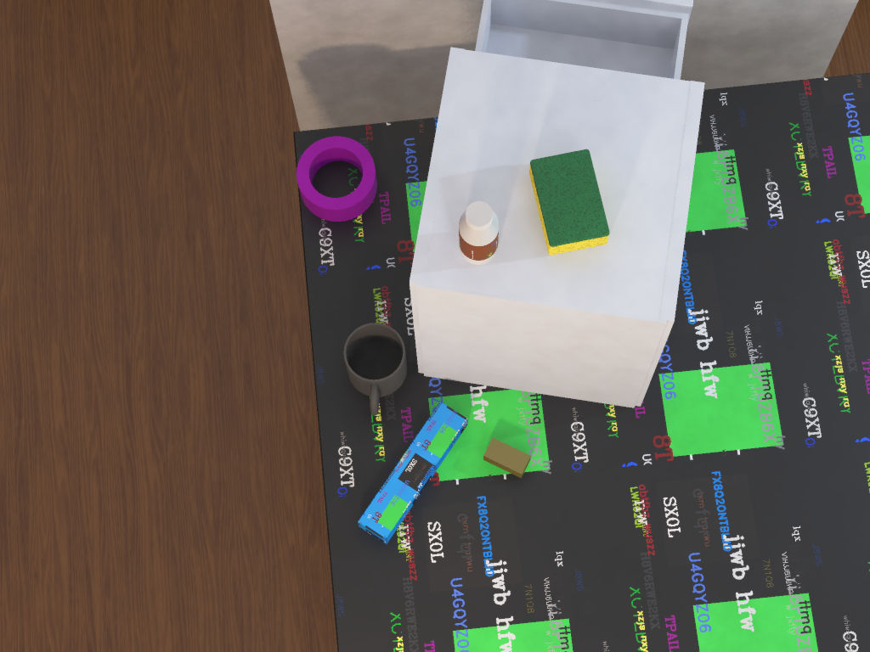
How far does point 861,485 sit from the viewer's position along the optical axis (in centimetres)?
228.7

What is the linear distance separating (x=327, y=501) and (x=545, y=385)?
33.3 centimetres

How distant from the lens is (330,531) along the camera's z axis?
228.1 cm

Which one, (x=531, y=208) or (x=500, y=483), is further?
(x=500, y=483)

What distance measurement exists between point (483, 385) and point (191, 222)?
1.137m

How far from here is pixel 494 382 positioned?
2.315 m

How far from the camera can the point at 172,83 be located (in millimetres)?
3383

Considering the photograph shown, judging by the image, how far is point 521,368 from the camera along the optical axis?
7.296 feet

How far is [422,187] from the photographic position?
2.424m

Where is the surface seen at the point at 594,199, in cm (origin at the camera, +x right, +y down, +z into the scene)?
(18.4, -14.5, 195.3)

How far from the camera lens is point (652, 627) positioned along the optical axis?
88.03 inches

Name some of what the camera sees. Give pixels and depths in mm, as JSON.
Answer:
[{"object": "sponge", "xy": [568, 202], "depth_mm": 1953}]

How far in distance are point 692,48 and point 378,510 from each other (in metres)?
0.936

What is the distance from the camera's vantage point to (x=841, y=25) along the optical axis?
264.7cm

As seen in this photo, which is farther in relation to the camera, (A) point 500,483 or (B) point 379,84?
(B) point 379,84

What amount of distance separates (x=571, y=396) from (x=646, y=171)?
0.426 meters

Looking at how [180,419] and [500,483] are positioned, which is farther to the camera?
[180,419]

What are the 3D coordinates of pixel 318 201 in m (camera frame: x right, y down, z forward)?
(-0.163, -0.174, 2.369)
